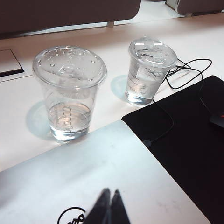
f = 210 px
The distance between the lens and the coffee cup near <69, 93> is 27.8 cm.
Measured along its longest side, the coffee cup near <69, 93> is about 14.6 cm.
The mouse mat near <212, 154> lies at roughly 42.3 cm from the camera.
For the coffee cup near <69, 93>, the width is 8.5 cm.
